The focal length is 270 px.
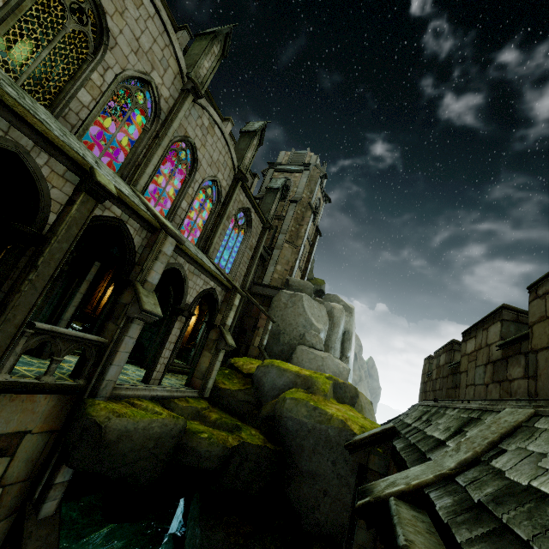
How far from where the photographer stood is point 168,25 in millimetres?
11891

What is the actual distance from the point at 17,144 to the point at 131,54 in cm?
747

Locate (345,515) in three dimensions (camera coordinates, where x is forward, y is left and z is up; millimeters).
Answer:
(9062, -2336, -7972)

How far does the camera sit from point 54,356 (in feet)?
23.5

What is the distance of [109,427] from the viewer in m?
7.30

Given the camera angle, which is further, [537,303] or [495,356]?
[495,356]

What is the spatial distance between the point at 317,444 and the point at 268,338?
37.4ft

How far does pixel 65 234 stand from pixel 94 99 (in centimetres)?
617

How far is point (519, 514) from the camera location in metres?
2.09

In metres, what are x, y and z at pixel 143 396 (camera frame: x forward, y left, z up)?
(9.79, 4.67, -4.36)

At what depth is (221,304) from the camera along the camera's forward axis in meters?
14.7

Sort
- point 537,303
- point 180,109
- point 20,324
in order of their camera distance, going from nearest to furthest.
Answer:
point 537,303 → point 20,324 → point 180,109

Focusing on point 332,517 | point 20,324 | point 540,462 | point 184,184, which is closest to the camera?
point 540,462

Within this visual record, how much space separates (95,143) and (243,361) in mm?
20998

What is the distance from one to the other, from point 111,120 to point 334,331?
87.3ft

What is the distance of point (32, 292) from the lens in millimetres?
6430

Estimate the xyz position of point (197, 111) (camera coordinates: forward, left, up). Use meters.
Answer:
(14.47, 4.05, 8.61)

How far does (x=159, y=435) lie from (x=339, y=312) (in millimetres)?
20146

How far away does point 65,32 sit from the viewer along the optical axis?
887 centimetres

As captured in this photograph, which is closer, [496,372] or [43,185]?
[496,372]

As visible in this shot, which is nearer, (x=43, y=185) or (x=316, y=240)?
(x=43, y=185)

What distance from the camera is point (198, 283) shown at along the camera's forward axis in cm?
1266

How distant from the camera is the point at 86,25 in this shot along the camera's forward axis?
30.8ft
